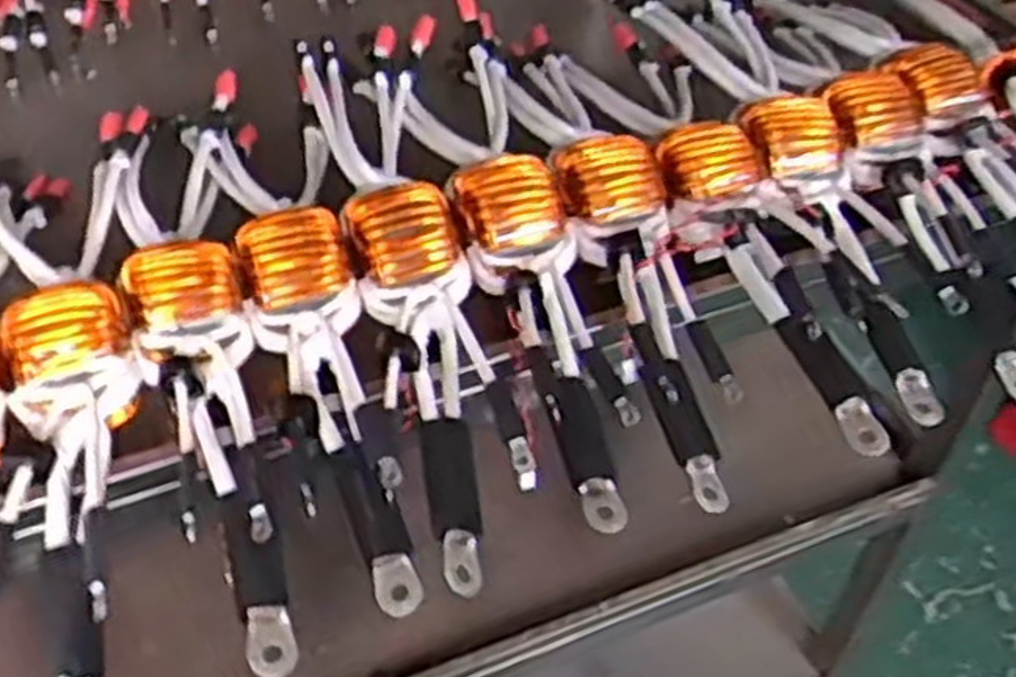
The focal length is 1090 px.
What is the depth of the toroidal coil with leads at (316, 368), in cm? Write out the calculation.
Endpoints: (306, 131), (412, 612)
Real size ≈ 30.2 cm
Apparent size = √((412 − 306)² + (612 − 131)²) = 493 px
Depth = focal length × real size ÷ apparent size = 1090 × 30.2 ÷ 493 = 66.8 cm
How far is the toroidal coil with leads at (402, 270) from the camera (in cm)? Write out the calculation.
Endpoints: (333, 45), (464, 597)
Real size ≈ 36.4 cm
Apparent size = √((464 − 333)² + (597 − 45)²) = 567 px
Depth = focal length × real size ÷ apparent size = 1090 × 36.4 ÷ 567 = 70.0 cm
